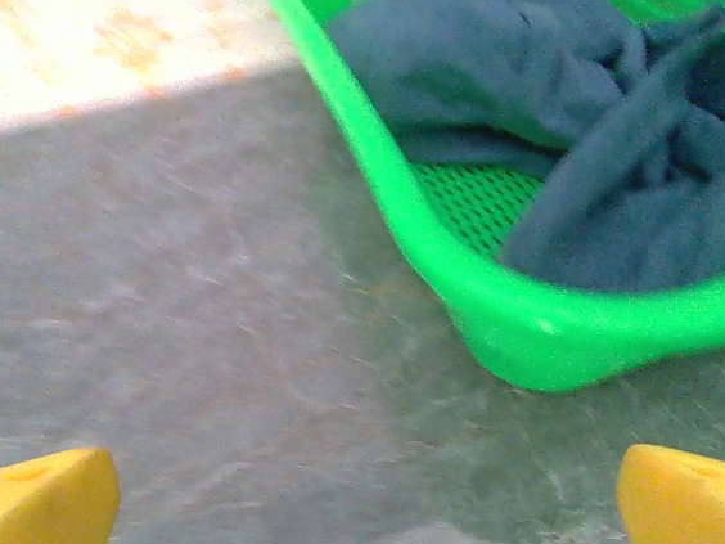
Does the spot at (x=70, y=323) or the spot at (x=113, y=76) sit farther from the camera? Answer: the spot at (x=113, y=76)
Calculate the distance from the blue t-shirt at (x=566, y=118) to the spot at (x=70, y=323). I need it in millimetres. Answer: 272 mm
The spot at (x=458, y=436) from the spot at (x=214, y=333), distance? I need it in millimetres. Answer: 126 mm
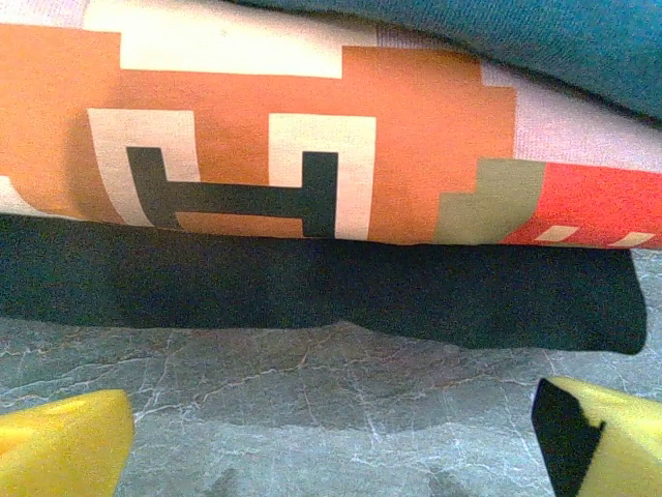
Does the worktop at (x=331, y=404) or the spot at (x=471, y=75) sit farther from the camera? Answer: the worktop at (x=331, y=404)
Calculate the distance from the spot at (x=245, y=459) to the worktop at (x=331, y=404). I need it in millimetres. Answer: 35 mm
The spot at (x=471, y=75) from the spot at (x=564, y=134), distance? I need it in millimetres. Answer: 23 mm
